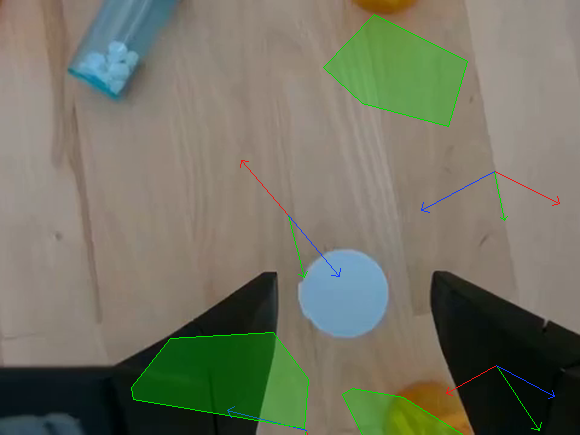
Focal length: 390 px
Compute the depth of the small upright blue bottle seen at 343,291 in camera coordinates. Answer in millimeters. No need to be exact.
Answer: 117 mm.
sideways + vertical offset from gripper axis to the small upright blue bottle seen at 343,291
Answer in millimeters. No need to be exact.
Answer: Left 2 mm; down 6 mm.
